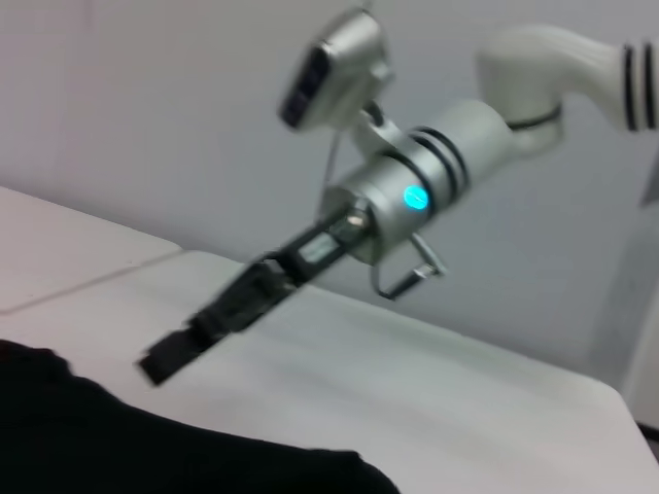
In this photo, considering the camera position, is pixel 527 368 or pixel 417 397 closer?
pixel 417 397

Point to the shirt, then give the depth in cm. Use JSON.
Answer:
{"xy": [124, 442], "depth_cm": 40.3}

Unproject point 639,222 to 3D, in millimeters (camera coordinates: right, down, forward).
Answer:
(389, -34, 778)

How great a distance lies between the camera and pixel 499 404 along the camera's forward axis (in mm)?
635

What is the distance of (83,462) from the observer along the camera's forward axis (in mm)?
375

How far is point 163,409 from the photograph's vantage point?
0.463m

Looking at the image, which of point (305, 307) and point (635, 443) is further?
point (305, 307)

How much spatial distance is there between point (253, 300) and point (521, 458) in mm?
304

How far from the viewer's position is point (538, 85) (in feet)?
1.553

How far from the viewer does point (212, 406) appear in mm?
486

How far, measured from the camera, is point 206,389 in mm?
509

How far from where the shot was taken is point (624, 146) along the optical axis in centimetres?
76.4

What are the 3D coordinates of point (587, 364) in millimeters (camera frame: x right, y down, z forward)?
(343, 148, 821)

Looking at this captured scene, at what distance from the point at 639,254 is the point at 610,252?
0.115 ft

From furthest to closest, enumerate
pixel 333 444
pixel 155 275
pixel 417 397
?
pixel 155 275 > pixel 417 397 > pixel 333 444

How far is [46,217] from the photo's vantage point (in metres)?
0.862

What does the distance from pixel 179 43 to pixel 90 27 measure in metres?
0.138

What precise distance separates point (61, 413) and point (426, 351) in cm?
42.9
